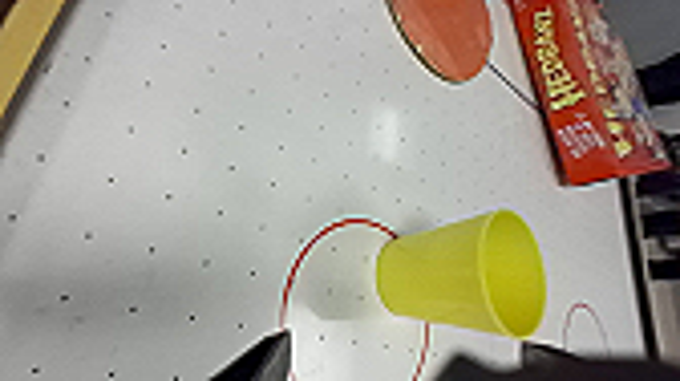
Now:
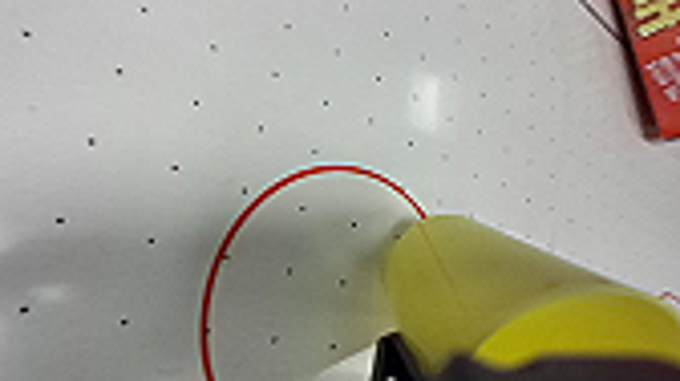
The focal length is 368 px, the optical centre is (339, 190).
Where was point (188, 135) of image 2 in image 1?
[269, 205]
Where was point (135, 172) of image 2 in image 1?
[242, 230]
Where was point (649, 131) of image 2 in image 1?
[562, 180]
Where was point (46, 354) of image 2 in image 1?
[202, 345]
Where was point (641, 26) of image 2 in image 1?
[552, 102]
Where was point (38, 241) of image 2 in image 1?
[195, 276]
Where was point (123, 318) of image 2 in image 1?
[239, 322]
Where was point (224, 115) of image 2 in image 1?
[288, 190]
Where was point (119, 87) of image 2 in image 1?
[232, 177]
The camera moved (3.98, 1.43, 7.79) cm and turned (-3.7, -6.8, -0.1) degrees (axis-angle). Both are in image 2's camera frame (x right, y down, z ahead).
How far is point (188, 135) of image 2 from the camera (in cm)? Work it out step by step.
In image 1: (269, 205)
Lens distortion: small
Corrected for the turn = (269, 205) rotated by (3.7, 6.8, 0.1) degrees = (313, 181)
Disparity in x = 313 − 188 = 125 px
Pixels from centre = 313 − 339 = -26 px
Depth = (focal length × move right − pixels from centre × move ahead) / disparity = (368 × 3.98 − (-26) × 7.79) / 125 = (1464.64 − (-202.54)) / 125 = 1667.18 / 125 = 13.3 cm
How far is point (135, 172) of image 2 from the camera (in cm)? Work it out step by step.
In image 1: (242, 230)
Lens distortion: small
Corrected for the turn = (242, 230) rotated by (3.7, 6.8, 0.1) degrees = (288, 205)
Disparity in x = 288 − 135 = 153 px
Pixels from centre = 288 − 339 = -51 px
Depth = (focal length × move right − pixels from centre × move ahead) / disparity = (368 × 3.98 − (-51) × 7.79) / 153 = (1464.64 − (-397.29)) / 153 = 1861.93 / 153 = 12.2 cm
